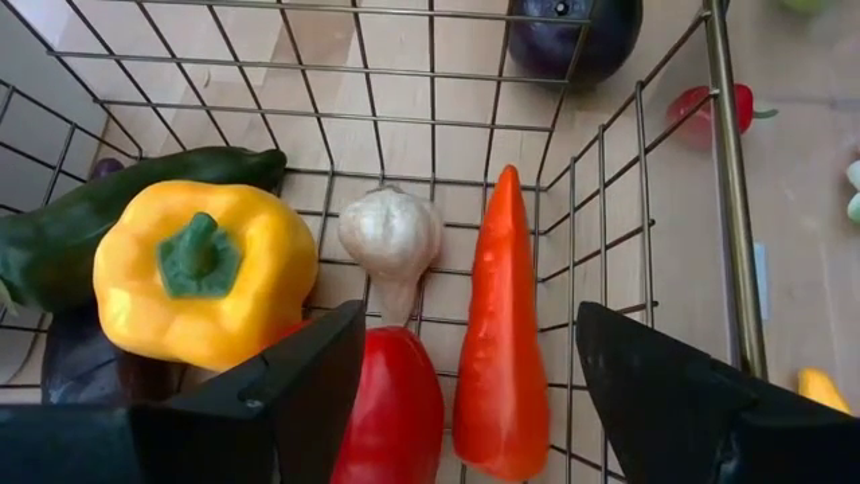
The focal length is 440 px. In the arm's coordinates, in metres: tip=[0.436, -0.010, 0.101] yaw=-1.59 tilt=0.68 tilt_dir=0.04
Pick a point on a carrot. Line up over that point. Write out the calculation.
Carrot: at (500, 335)
Spot straight below the gripper: (467, 352)
Error right in the picture ≈ 0.013 m
Error up in the picture ≈ 0.007 m
Picture right, in the arm's axes = (cos(yaw), sin(yaw)) = (cos(-1.59), sin(-1.59)) = (-0.019, -1.000)
Picture up, in the arm's axes = (-sin(yaw), cos(yaw)) = (1.000, -0.019)
Move = error right · picture right + error up · picture up = 0.013 · (-0.019, -1.000) + 0.007 · (1.000, -0.019) = (0.007, -0.013) m
Target = tip + move = (0.436, -0.010) + (0.007, -0.013) = (0.443, -0.023) m
Length of the move = √(0.007² + (-0.013)²) = 0.015 m
Lined up to begin with (within 0.02 m)? 0.015 < 0.02, so yes
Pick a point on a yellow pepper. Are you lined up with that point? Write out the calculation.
Yellow pepper: at (202, 269)
Spot straight below the gripper: (467, 352)
Error right in the picture ≈ -0.095 m
Error up in the picture ≈ 0.025 m
Picture right, in the arm's axes = (cos(yaw), sin(yaw)) = (cos(-1.59), sin(-1.59)) = (-0.019, -1.000)
Picture up, in the arm's axes = (-sin(yaw), cos(yaw)) = (1.000, -0.019)
Move = error right · picture right + error up · picture up = -0.095 · (-0.019, -1.000) + 0.025 · (1.000, -0.019) = (0.027, 0.095) m
Target = tip + move = (0.436, -0.010) + (0.027, 0.095) = (0.463, 0.085) m
Length of the move = √(0.027² + 0.095²) = 0.099 m
Lined up (within 0.02 m)? 0.099 ≥ 0.02, so no
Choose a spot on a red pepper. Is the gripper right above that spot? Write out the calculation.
Red pepper: at (397, 402)
Spot straight below the gripper: (467, 352)
Error right in the picture ≈ -0.026 m
Error up in the picture ≈ -0.019 m
Picture right, in the arm's axes = (cos(yaw), sin(yaw)) = (cos(-1.59), sin(-1.59)) = (-0.019, -1.000)
Picture up, in the arm's axes = (-sin(yaw), cos(yaw)) = (1.000, -0.019)
Move = error right · picture right + error up · picture up = -0.026 · (-0.019, -1.000) + (-0.019) · (1.000, -0.019) = (-0.019, 0.026) m
Target = tip + move = (0.436, -0.010) + (-0.019, 0.026) = (0.417, 0.016) m
Length of the move = √((-0.019)² + 0.026²) = 0.032 m
Lined up (within 0.02 m)? 0.032 ≥ 0.02, so no
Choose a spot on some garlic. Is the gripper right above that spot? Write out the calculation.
Garlic: at (390, 231)
Spot straight below the gripper: (467, 352)
Error right in the picture ≈ -0.033 m
Error up in the picture ≈ 0.050 m
Picture right, in the arm's axes = (cos(yaw), sin(yaw)) = (cos(-1.59), sin(-1.59)) = (-0.019, -1.000)
Picture up, in the arm's axes = (-sin(yaw), cos(yaw)) = (1.000, -0.019)
Move = error right · picture right + error up · picture up = -0.033 · (-0.019, -1.000) + 0.050 · (1.000, -0.019) = (0.051, 0.032) m
Target = tip + move = (0.436, -0.010) + (0.051, 0.032) = (0.487, 0.022) m
Length of the move = √(0.051² + 0.032²) = 0.060 m
Lined up (within 0.02 m)? 0.060 ≥ 0.02, so no
